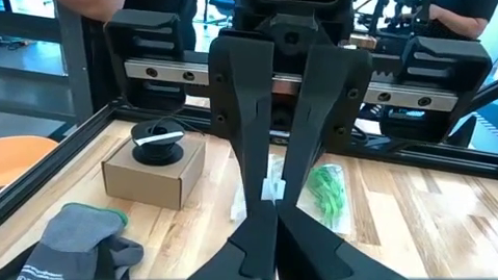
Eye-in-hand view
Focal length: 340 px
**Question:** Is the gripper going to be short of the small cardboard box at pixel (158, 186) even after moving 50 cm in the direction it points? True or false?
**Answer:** False

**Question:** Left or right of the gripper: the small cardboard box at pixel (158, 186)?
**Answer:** Left

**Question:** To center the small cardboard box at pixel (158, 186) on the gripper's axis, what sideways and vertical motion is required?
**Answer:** 12.1 cm to the left / 12.3 cm down

